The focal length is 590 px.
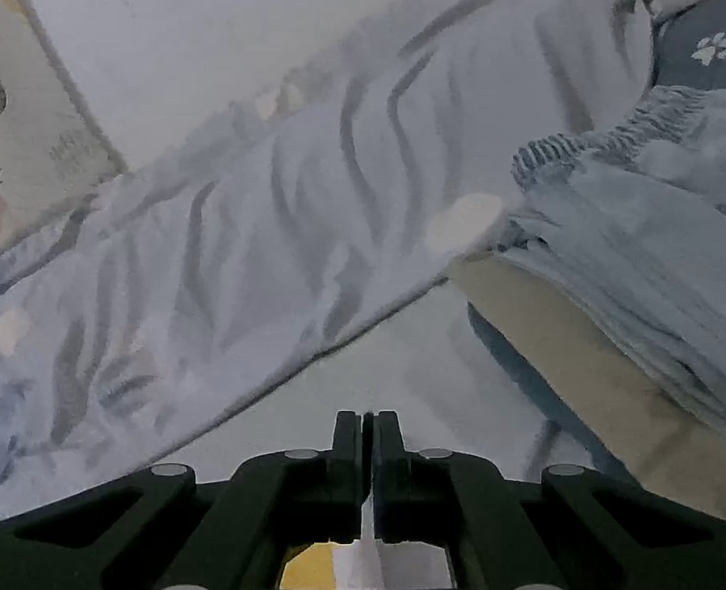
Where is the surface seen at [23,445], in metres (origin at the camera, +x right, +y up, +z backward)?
(-0.425, -0.192, -0.656)

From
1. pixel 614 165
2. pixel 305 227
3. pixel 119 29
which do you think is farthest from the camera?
pixel 119 29

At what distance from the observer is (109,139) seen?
3.821 ft

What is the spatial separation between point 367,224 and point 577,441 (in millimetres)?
483

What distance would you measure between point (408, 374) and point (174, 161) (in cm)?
76.8

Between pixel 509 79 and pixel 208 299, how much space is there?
1.527 ft

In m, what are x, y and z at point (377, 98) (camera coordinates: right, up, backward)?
(0.020, 0.270, -0.798)

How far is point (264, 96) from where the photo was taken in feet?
3.49

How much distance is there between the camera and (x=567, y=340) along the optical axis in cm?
29.1

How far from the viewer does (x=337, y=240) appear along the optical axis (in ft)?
2.42

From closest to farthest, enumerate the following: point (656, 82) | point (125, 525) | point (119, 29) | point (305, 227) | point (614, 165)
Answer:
point (125, 525) < point (614, 165) < point (656, 82) < point (305, 227) < point (119, 29)

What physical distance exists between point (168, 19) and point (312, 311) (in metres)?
0.86

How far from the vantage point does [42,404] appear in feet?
2.26

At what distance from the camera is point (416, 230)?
2.260 feet

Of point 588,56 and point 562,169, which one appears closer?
point 562,169

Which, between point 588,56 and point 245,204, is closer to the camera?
point 588,56

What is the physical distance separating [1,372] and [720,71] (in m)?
1.00

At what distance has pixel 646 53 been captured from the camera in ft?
2.07

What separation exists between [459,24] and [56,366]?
754mm

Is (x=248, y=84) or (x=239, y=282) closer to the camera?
(x=239, y=282)

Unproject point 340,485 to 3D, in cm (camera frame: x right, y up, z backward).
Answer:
(-0.4, -3.1, -9.4)

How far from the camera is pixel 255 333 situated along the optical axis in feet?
2.23

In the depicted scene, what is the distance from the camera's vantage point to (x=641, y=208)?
0.27 meters
